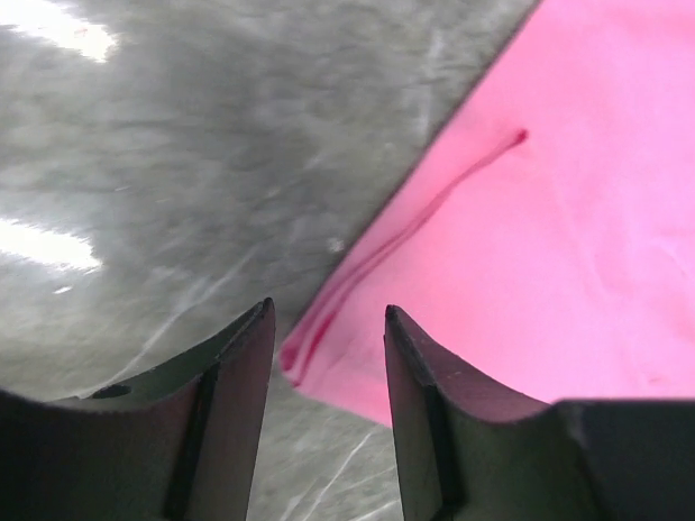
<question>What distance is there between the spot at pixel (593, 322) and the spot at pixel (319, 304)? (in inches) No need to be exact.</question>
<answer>~7 inches</answer>
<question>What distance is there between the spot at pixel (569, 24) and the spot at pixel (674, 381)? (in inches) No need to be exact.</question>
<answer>~11 inches</answer>
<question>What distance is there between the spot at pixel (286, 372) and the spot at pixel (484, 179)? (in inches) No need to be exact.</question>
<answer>~5 inches</answer>
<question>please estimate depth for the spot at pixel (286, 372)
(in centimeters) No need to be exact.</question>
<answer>~20 centimeters</answer>
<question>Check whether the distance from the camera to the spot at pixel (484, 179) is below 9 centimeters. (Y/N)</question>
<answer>N</answer>
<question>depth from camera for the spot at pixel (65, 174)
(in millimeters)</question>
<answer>~141 millimeters</answer>
